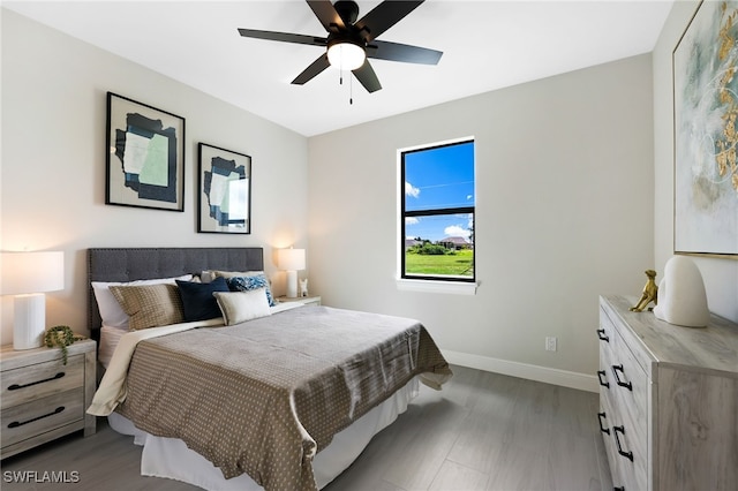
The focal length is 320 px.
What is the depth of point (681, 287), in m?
1.264
